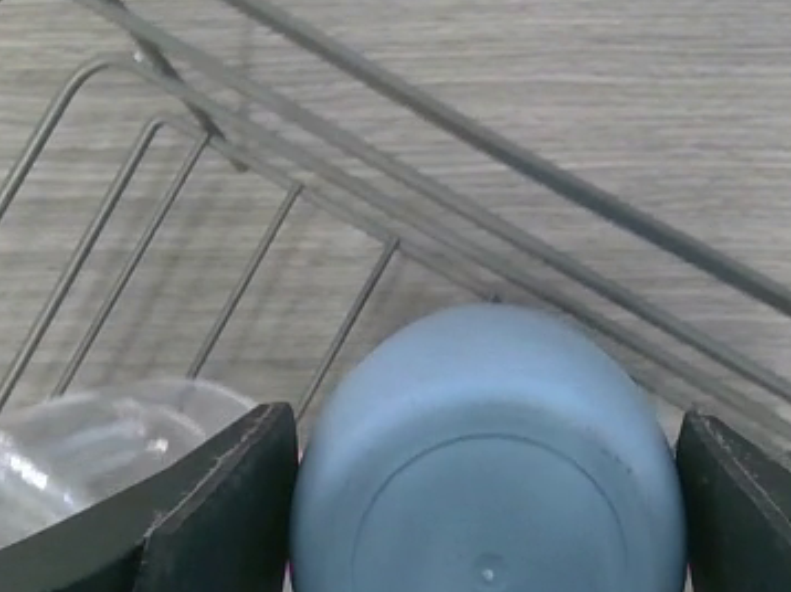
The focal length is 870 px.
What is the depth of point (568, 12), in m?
0.252
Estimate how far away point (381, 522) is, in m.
0.116
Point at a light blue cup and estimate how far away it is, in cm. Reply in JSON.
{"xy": [489, 544], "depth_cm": 11.6}
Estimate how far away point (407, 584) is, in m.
0.116
